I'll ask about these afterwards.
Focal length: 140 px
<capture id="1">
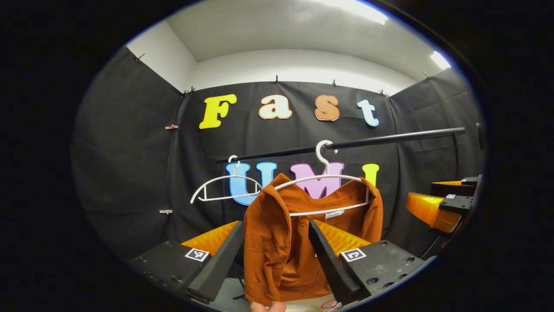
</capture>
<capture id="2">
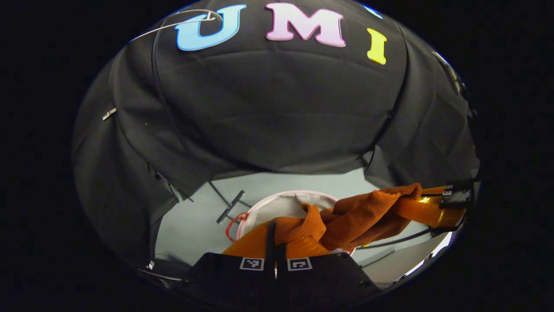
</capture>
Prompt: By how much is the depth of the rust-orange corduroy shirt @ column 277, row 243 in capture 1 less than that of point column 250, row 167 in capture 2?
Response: 77.2 centimeters

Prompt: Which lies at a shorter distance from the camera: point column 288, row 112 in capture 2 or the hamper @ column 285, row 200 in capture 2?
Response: the hamper @ column 285, row 200 in capture 2

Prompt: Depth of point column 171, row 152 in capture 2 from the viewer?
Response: 73.3 centimeters

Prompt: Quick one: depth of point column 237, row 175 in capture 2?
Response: 104.4 centimeters

